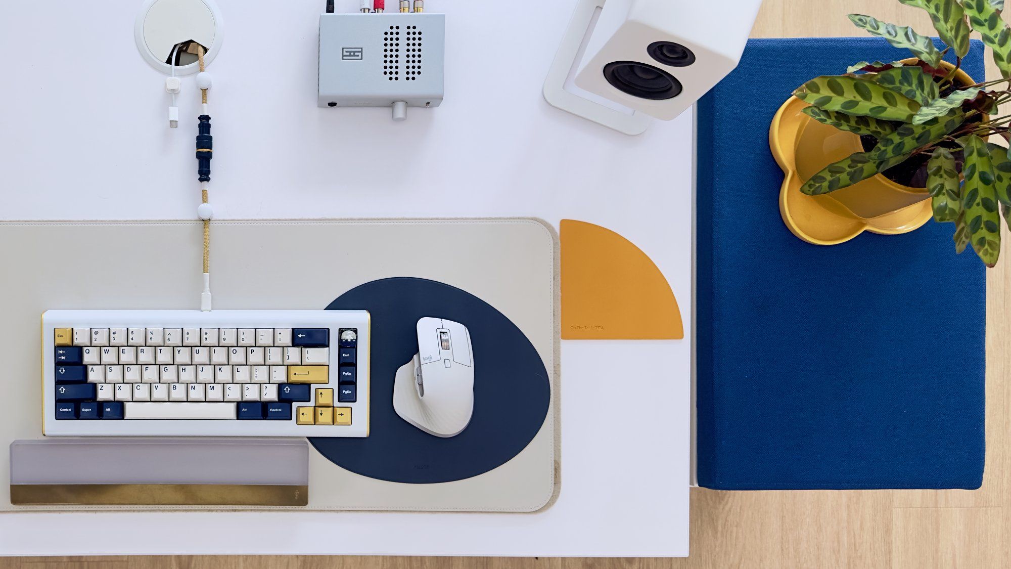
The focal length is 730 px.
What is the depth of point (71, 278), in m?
0.762
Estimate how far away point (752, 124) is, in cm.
77.0
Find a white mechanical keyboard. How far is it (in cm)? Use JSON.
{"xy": [203, 374], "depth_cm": 73.8}
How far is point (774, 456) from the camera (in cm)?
77.2
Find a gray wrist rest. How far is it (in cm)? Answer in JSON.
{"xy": [159, 471], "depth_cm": 75.4}
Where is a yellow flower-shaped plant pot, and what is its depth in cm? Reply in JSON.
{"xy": [845, 203], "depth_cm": 72.9}
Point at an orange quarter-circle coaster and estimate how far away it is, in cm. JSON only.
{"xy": [612, 289], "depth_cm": 77.4}
